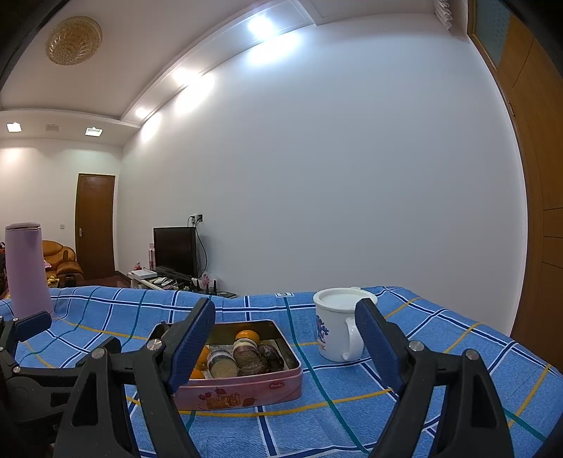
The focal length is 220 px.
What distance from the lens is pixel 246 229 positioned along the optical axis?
1603 millimetres

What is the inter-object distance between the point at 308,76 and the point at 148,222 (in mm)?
2548

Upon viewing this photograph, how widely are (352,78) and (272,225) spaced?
3.932 feet

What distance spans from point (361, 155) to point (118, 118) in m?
4.048

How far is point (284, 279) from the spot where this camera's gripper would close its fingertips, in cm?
133.7

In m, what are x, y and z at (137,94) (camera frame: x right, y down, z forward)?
(-2.214, -2.240, 2.119)

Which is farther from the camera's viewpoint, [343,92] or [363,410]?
[343,92]

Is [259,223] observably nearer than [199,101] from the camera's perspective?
Yes

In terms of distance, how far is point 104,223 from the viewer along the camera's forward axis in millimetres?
3257

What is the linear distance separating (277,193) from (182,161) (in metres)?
1.341

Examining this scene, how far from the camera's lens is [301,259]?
4.529 ft

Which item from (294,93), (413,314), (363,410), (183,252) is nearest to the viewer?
(363,410)

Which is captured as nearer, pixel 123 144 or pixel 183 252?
pixel 183 252

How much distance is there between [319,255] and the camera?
131.4cm

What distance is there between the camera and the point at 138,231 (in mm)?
2729

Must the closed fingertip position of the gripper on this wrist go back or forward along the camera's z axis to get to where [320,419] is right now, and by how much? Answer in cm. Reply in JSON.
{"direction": "forward", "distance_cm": 4.0}

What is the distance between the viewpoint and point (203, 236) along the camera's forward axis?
1.867 m

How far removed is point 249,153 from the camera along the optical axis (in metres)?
1.565

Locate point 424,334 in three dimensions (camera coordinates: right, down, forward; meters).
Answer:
(0.225, 0.146, 0.269)

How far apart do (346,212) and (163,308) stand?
1079mm

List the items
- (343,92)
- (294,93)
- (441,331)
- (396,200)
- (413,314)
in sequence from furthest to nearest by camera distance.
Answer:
1. (294,93)
2. (343,92)
3. (396,200)
4. (413,314)
5. (441,331)

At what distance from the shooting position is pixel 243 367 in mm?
242

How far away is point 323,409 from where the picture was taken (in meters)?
0.183

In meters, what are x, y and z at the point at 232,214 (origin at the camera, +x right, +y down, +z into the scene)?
(-0.406, -0.224, 1.673)

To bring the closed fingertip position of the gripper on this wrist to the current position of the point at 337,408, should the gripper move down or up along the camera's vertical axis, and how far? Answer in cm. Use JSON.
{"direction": "down", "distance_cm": 14.7}

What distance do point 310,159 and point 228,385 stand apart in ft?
4.392

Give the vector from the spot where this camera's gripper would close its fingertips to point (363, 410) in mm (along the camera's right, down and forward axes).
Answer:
(86, 147, 43)
